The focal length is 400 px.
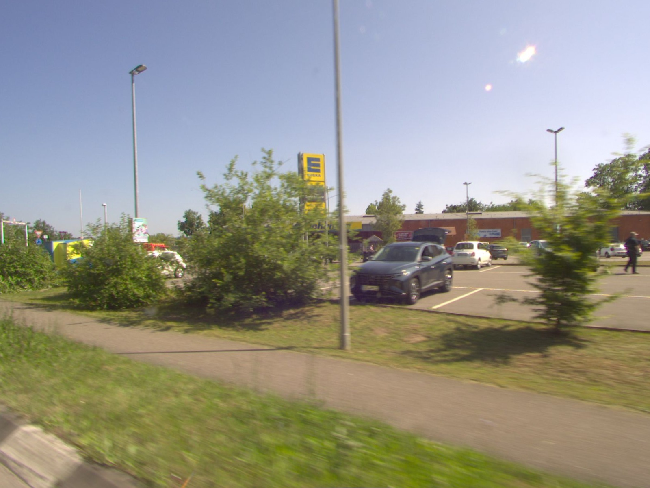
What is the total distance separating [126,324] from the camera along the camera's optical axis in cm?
952

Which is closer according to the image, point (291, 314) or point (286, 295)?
point (291, 314)

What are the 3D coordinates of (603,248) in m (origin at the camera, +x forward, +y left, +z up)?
(6.28, -4.59, -0.07)

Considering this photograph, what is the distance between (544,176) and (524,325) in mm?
3100

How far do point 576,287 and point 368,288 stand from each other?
5106mm

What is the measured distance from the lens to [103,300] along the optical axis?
12.6 metres

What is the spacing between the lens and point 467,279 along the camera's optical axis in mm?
16351

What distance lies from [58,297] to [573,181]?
17.9 metres

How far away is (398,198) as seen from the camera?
24705 mm

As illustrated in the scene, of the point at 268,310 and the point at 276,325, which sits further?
the point at 268,310

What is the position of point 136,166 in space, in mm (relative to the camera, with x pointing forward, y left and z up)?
(15389, 6962, 2778)

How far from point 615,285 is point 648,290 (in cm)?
117

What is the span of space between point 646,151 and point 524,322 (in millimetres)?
3663

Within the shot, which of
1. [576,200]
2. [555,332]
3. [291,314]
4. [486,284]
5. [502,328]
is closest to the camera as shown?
[576,200]

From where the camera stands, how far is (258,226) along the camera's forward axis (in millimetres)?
10919

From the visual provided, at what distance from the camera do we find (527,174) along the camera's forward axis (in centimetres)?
611

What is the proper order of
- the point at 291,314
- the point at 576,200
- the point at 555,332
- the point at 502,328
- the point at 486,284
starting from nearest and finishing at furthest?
1. the point at 576,200
2. the point at 555,332
3. the point at 502,328
4. the point at 291,314
5. the point at 486,284

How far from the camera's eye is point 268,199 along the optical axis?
11462 millimetres

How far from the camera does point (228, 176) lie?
10.6 m

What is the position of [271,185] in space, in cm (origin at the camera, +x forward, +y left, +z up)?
(1107, 145, 153)

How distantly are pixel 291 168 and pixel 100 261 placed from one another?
6.90 metres

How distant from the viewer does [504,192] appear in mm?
6738

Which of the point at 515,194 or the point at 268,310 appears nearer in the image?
the point at 515,194
